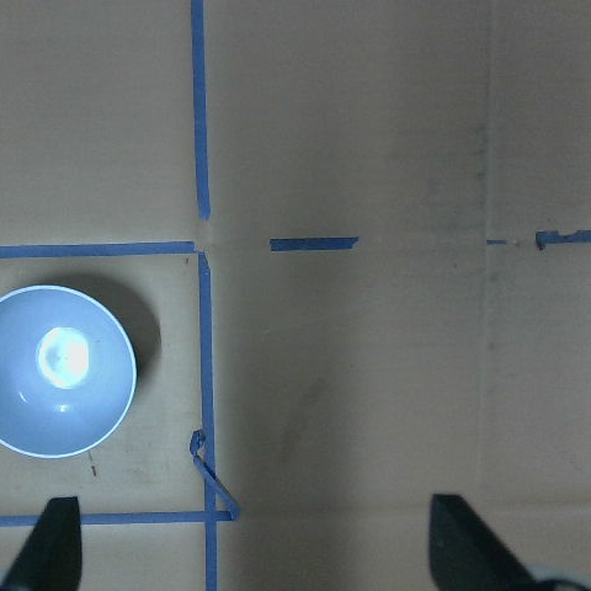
left or right to line up w/ the blue bowl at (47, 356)?
left
How far away along the pointing direction is the blue bowl from the gripper fingertips (mm)? No need to be exact.
about 323 millimeters
